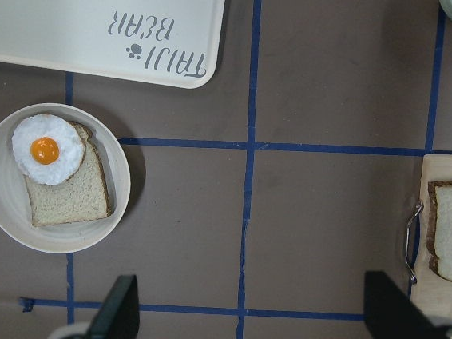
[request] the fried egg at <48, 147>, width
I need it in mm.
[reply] It measures about 90 mm.
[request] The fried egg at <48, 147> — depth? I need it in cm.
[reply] I'd say 47.1 cm.
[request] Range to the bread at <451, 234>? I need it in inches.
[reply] Close to 19.0 in.
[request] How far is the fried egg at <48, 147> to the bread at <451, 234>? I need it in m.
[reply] About 0.536 m apart.
